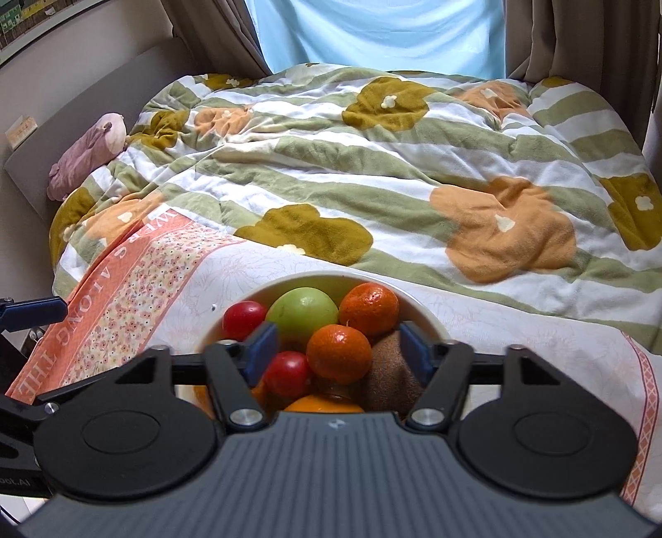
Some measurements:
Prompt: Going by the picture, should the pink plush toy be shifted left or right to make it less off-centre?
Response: right

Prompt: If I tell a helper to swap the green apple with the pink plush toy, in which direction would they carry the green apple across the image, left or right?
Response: left

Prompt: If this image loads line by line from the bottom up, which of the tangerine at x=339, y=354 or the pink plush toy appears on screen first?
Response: the tangerine

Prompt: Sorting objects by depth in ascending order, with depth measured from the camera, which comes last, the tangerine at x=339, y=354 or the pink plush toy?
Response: the pink plush toy

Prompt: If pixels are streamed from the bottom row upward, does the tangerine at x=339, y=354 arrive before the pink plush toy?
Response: yes

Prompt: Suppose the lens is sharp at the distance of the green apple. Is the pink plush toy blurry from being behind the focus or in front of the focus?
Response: behind the focus

